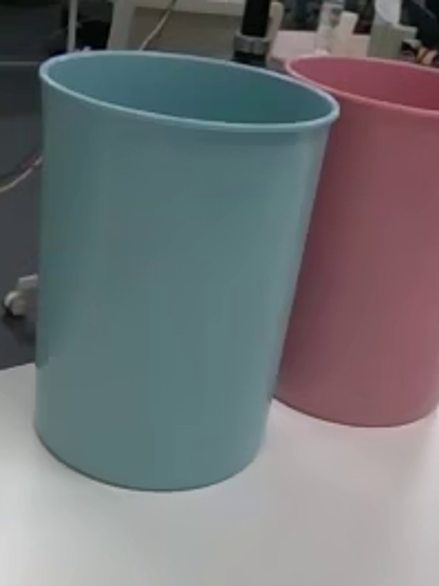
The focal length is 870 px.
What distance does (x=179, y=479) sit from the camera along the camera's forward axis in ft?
1.647

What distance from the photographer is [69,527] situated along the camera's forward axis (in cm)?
46.4

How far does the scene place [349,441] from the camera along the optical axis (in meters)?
0.576

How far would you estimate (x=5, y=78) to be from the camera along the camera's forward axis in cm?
507.1

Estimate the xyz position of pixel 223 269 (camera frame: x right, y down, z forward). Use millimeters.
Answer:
(2, -12, 441)

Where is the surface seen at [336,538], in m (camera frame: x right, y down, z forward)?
(0.065, 0.137, 0.481)

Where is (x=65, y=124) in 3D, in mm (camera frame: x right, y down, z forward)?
(-77, -84, 430)

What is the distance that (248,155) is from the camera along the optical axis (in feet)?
1.366

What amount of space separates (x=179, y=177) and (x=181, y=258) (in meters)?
0.043

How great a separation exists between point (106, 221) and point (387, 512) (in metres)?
0.238

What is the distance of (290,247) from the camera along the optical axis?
0.470m

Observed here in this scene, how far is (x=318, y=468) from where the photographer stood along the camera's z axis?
54.4 centimetres

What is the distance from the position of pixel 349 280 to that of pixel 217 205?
6.14 inches

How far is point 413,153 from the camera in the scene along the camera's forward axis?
0.506m

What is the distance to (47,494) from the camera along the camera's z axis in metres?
0.487
